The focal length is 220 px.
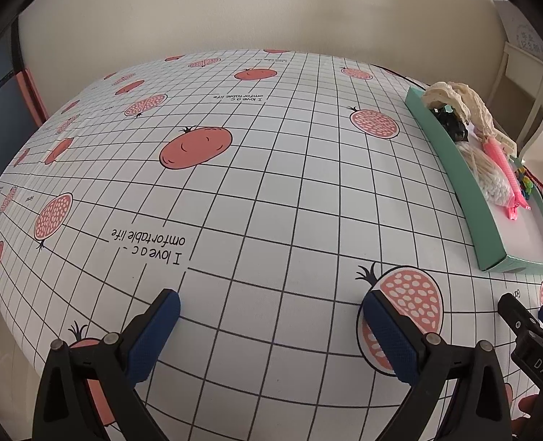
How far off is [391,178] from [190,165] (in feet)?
0.566

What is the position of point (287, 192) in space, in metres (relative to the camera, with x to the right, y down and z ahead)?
(0.011, -0.020, 0.157)

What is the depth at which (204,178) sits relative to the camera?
167mm

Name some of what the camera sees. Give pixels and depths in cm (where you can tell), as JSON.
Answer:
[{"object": "tablecloth", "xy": [257, 183], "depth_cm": 16.3}, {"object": "tray", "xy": [463, 183]}]

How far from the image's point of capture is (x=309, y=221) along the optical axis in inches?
5.65

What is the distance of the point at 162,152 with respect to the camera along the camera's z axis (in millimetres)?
190

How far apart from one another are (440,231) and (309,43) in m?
0.584

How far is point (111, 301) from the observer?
4.27 inches

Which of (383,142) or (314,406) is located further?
(383,142)

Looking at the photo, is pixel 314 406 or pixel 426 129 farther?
pixel 426 129

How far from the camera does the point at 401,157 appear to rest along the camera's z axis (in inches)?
7.39

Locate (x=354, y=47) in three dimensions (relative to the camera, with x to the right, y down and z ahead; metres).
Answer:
(0.223, -0.469, 0.431)

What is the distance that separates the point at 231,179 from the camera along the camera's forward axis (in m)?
0.166

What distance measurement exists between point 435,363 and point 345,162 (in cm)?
16.3

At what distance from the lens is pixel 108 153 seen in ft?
0.655

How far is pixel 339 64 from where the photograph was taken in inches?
14.89

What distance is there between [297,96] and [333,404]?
307mm

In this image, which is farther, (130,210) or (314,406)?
(130,210)
